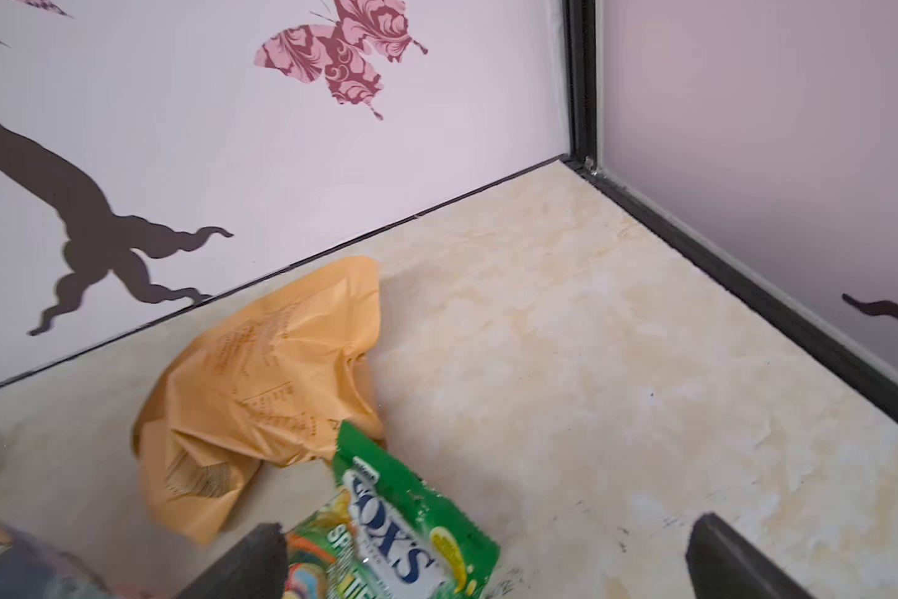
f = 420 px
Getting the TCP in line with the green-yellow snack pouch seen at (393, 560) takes 0.05 m to the left and 0.13 m down.
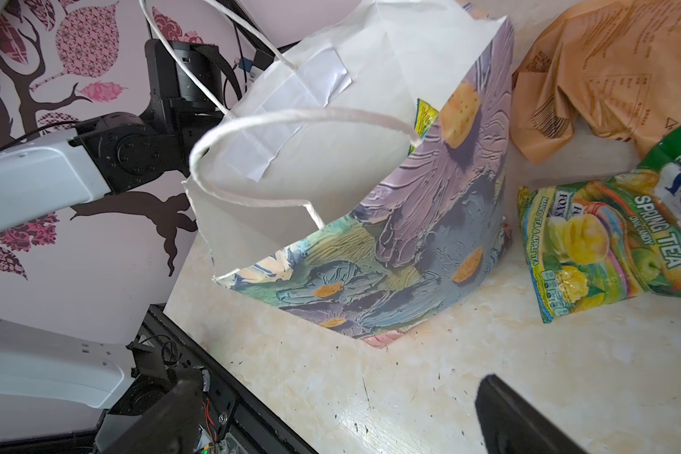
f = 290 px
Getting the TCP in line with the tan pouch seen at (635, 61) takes 0.27 m to the right and 0.10 m up.
